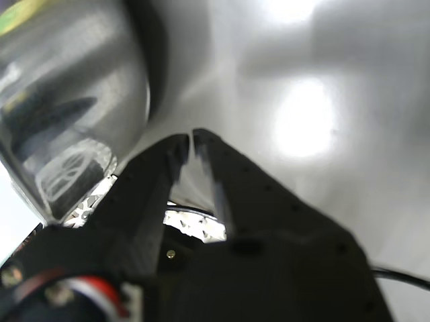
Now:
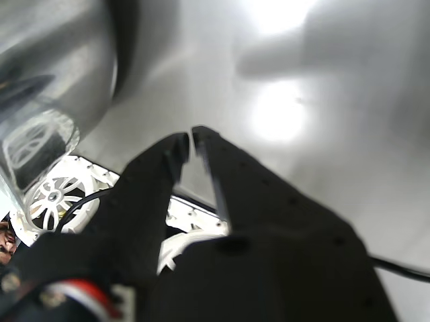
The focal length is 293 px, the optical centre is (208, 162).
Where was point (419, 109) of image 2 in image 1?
out of view
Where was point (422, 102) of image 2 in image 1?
out of view
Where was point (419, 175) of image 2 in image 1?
out of view
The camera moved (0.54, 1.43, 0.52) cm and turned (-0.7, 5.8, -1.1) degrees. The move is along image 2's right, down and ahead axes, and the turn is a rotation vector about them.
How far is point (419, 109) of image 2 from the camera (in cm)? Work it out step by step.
Same point in image 1: out of view, so can't triangulate
Depth by eye ≈ 9.0 cm
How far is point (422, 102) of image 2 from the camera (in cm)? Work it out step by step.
Same point in image 1: out of view, so can't triangulate
Depth by eye ≈ 8.8 cm
